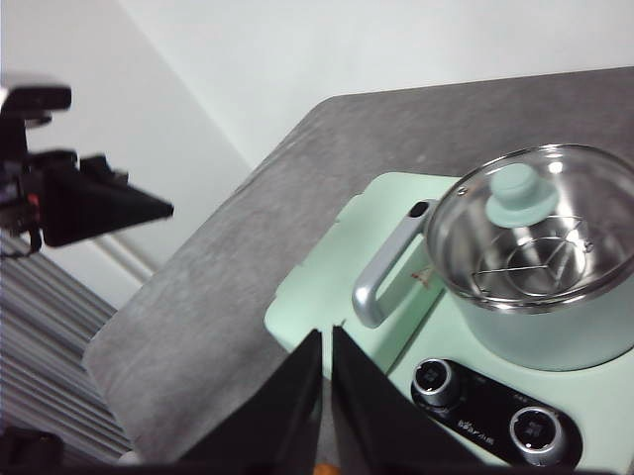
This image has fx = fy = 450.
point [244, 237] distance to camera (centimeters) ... 83.3
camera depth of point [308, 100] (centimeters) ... 118.0
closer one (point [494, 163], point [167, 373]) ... point [494, 163]
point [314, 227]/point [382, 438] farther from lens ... point [314, 227]
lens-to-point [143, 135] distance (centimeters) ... 143.6
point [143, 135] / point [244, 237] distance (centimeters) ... 81.0
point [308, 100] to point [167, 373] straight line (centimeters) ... 78.4
